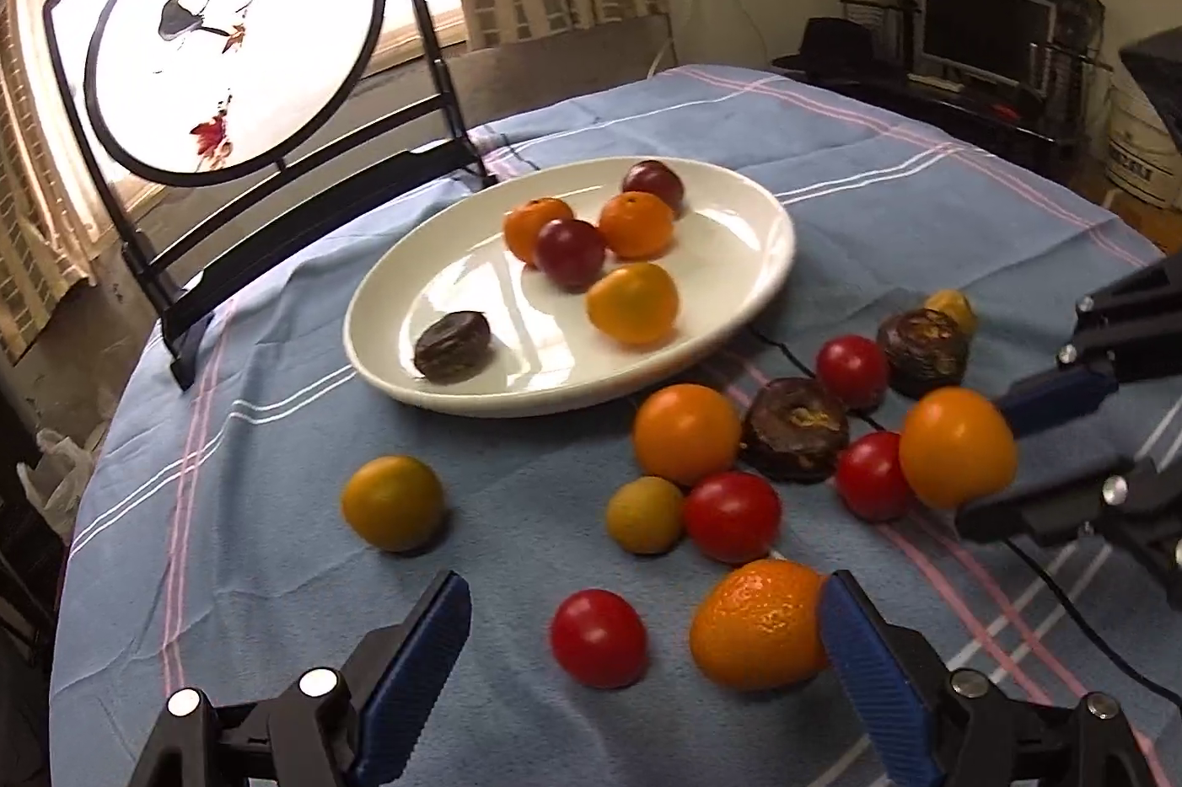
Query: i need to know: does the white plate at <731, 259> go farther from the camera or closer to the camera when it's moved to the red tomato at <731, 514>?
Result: Closer
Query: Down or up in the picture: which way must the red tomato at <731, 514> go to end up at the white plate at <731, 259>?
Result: Up
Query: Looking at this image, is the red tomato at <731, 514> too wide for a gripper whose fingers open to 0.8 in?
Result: Yes
